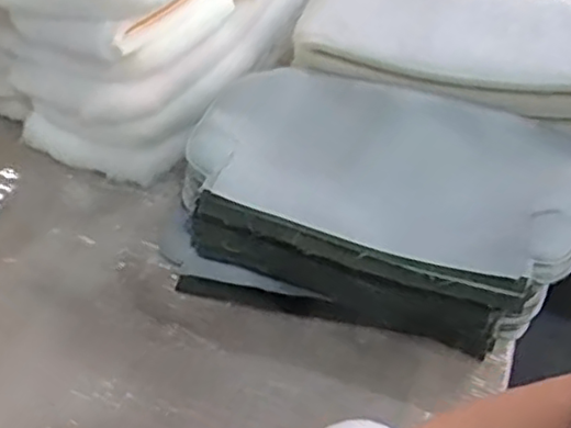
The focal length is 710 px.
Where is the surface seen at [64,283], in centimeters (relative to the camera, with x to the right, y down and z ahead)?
(-28.7, 9.0, 92.7)

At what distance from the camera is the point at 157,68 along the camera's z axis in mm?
950

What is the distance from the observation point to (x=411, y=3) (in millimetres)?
997

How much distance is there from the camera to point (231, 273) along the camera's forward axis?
889 millimetres

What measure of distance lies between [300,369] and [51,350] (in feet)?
0.996

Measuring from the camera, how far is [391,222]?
0.782m

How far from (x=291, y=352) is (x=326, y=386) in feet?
0.197

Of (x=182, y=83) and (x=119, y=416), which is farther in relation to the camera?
(x=182, y=83)

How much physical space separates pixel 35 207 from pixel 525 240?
661 mm

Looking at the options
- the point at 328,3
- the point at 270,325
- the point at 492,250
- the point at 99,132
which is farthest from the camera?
the point at 328,3

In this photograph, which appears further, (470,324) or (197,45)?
(197,45)

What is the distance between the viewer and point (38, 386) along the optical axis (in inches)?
32.89

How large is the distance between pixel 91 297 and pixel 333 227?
33.1 centimetres

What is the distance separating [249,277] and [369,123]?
0.239 meters

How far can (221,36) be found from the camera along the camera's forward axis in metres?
1.036

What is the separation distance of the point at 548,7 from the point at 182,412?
717 mm

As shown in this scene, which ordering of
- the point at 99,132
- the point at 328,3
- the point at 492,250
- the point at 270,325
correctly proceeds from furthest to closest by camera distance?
1. the point at 328,3
2. the point at 99,132
3. the point at 270,325
4. the point at 492,250

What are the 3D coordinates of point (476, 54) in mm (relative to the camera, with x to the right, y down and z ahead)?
(261, -219, 971)

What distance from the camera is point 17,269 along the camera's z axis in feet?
3.109

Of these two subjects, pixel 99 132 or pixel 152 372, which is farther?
pixel 99 132

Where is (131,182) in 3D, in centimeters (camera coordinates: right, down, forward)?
(-21.8, -4.4, 100.9)

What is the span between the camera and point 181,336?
0.859 metres

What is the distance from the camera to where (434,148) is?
0.843m
